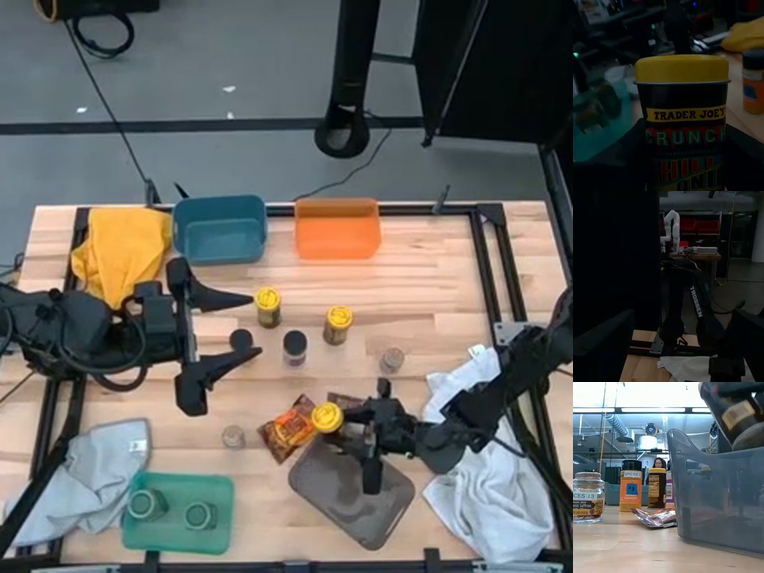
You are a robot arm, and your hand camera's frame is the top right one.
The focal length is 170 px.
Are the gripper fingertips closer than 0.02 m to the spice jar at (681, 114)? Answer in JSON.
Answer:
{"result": false}
